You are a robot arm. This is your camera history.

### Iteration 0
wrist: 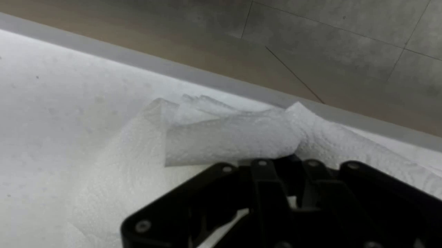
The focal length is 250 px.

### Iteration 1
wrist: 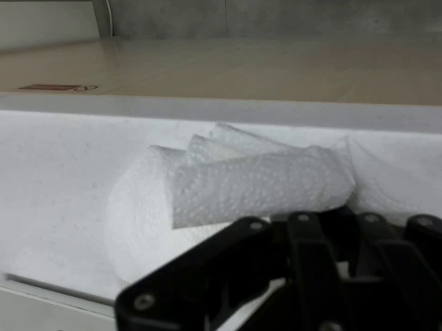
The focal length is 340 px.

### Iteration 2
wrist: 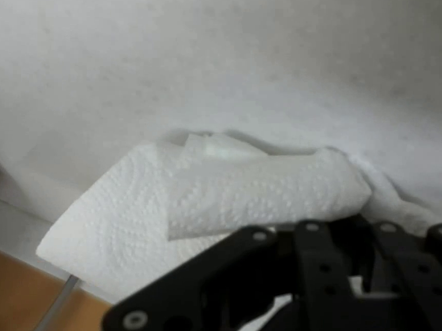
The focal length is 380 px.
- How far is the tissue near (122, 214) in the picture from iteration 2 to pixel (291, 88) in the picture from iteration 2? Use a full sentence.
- Measured point to point, the tissue near (122, 214) in the picture from iteration 2 and pixel (291, 88) in the picture from iteration 2 are 94mm apart.
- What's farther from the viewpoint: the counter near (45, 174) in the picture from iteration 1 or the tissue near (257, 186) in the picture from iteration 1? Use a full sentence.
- Depth comparison of the counter near (45, 174) in the picture from iteration 1 and the tissue near (257, 186) in the picture from iteration 1: the farther is the counter.
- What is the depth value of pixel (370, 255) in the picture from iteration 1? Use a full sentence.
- Along the camera's viewing axis, pixel (370, 255) in the picture from iteration 1 is 101mm out.
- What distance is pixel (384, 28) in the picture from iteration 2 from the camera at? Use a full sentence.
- The camera's distance to pixel (384, 28) in the picture from iteration 2 comes out to 97mm.
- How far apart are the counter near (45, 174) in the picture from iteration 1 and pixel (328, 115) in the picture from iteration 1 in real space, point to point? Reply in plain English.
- Straight-line distance, the counter near (45, 174) in the picture from iteration 1 to pixel (328, 115) in the picture from iteration 1: 197mm.
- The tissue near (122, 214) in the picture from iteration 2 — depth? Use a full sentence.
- Looking through the camera, the tissue near (122, 214) in the picture from iteration 2 is about 172mm away.
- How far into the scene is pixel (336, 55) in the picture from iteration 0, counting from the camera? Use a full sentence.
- The depth of pixel (336, 55) in the picture from iteration 0 is 941mm.
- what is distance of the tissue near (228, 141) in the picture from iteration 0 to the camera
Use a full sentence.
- The tissue near (228, 141) in the picture from iteration 0 is at a depth of 143mm.
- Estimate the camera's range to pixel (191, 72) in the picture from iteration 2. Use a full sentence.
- Pixel (191, 72) in the picture from iteration 2 appears at a camera distance of 145mm.
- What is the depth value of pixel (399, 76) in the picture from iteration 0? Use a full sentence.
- The camera depth at pixel (399, 76) in the picture from iteration 0 is 960mm.
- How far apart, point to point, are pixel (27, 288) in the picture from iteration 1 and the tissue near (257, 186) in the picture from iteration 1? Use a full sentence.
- The straight-line distance between pixel (27, 288) in the picture from iteration 1 and the tissue near (257, 186) in the picture from iteration 1 is 254mm.
